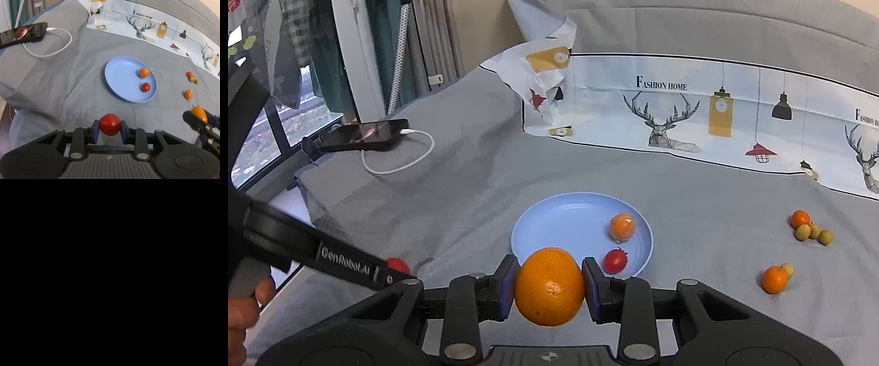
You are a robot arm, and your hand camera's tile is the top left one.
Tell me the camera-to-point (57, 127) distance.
I'd say 9.8 inches.
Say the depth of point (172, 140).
It's about 2.9 inches away.
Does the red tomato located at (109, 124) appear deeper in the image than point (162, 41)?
No.
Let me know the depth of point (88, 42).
18.4 inches.
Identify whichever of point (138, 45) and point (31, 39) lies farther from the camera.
point (138, 45)
